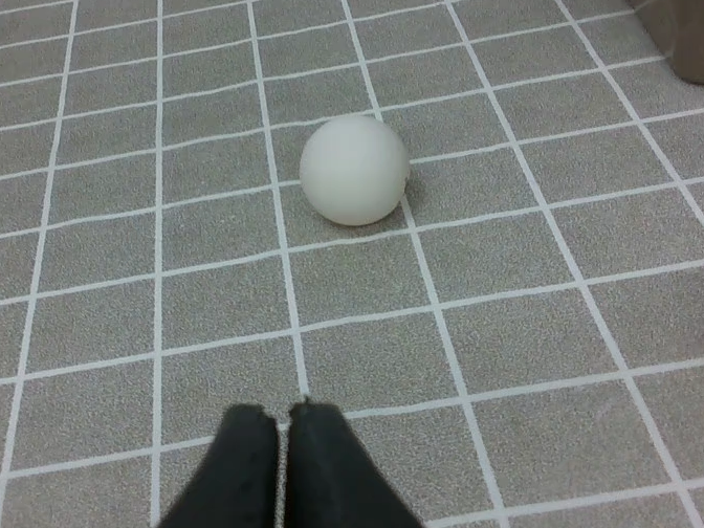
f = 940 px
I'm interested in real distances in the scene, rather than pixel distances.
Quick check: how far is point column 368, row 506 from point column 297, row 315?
I'd say 23.6 centimeters.
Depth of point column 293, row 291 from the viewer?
Point column 293, row 291 sits about 33.4 centimeters away.
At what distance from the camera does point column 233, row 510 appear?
It's 8.8 centimeters away.
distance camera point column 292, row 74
Roughly 43.6 centimeters.
